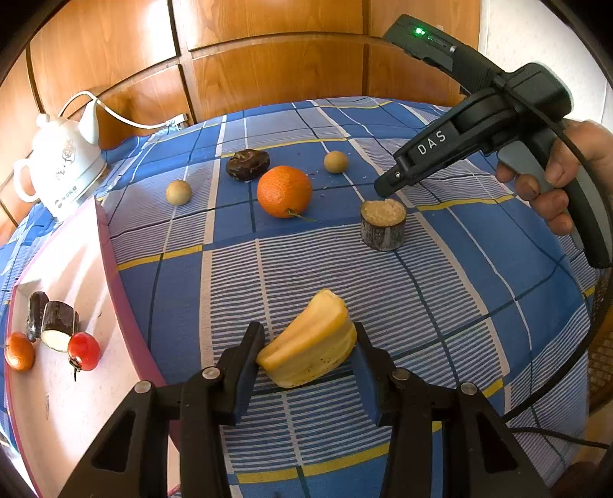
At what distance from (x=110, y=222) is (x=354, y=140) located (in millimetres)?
321

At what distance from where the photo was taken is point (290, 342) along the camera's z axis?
92 mm

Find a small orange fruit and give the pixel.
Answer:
(18, 351)

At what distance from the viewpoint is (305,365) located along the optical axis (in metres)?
0.092

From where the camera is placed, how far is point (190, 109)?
1.224ft

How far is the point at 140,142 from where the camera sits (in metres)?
0.369

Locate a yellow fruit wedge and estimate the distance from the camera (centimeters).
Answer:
(310, 343), 8.9 centimeters

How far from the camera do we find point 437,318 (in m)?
0.125

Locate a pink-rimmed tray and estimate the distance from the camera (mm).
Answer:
(111,268), 137 mm

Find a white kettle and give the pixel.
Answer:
[63, 169]

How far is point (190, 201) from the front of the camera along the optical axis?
209 millimetres

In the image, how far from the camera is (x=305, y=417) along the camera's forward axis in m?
0.098

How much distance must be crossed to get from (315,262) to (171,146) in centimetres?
33.8

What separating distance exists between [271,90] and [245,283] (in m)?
0.458

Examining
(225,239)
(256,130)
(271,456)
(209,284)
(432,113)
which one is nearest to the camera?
(271,456)

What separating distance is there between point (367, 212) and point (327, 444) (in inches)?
5.59

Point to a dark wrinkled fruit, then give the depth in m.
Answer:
(248,164), 0.211 m

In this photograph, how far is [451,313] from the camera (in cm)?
12.5

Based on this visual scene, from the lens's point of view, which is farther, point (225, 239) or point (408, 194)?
point (408, 194)

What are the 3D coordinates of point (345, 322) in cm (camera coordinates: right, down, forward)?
(1.7, 2.2, 9.3)

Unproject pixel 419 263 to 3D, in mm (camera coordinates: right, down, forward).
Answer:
(80, -2, 151)

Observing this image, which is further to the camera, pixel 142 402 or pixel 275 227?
pixel 275 227

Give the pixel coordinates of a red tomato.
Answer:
(84,351)
